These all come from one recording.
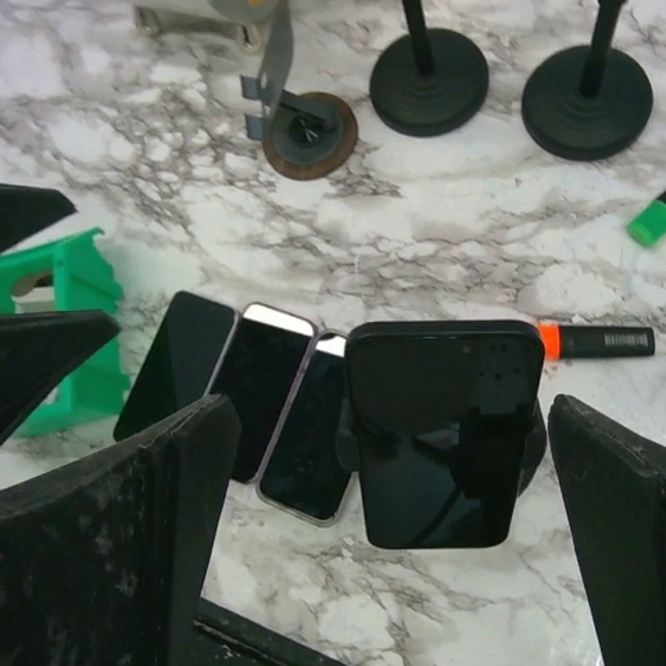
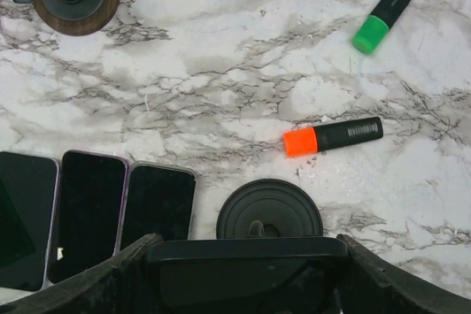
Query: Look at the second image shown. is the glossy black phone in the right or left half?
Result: left
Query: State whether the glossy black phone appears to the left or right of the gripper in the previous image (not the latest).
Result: right
